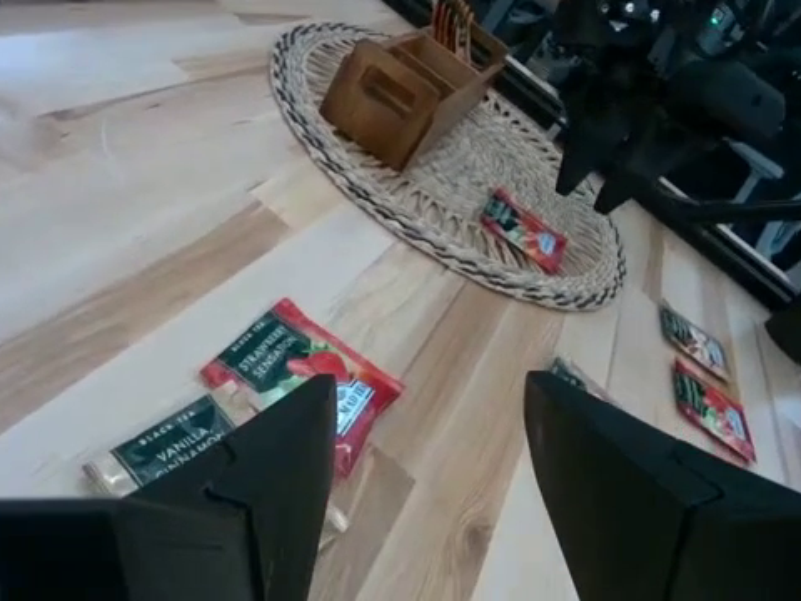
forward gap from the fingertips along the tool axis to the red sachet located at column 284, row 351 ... 14cm
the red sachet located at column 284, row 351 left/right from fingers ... Left by 6cm
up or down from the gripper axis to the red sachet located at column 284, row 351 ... Down
